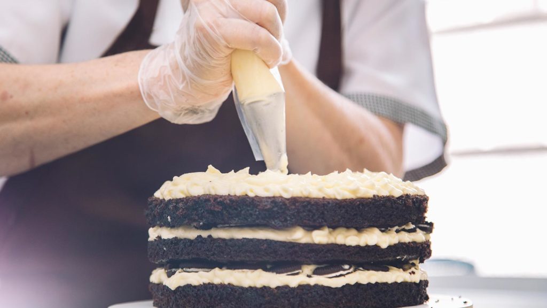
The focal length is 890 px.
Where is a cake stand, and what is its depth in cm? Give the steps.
Pixel: (431, 302)
Opposite edges: (114, 305), (469, 302)
Span in pixels = sqrt((469 - 114)^2 + (305 - 302)^2) = 355 px
Real span ≈ 26.0 cm
Distance = focal length * real span / span in pixels = 890 * 26.0 / 355 = 65.2 cm
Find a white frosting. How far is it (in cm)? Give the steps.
Pixel: (299, 234)
Opposite edges: (148, 232), (428, 236)
Span in pixels = sqrt((428 - 148)^2 + (236 - 232)^2) = 280 px
Real span ≈ 19.5 cm
Distance = focal length * real span / span in pixels = 890 * 19.5 / 280 = 62.0 cm
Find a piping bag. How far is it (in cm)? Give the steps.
Pixel: (260, 107)
Opposite edges: (245, 50), (277, 170)
Span in pixels = sqrt((277 - 245)^2 + (170 - 50)^2) = 124 px
Real span ≈ 9.1 cm
Distance = focal length * real span / span in pixels = 890 * 9.1 / 124 = 65.3 cm
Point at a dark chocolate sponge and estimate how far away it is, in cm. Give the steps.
Pixel: (286, 212)
Opposite edges: (146, 212), (426, 210)
Span in pixels = sqrt((426 - 146)^2 + (212 - 210)^2) = 280 px
Real span ≈ 19.5 cm
Distance = focal length * real span / span in pixels = 890 * 19.5 / 280 = 62.0 cm
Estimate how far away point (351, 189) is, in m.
0.629
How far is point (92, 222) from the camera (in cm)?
86.7
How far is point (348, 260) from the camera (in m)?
0.624
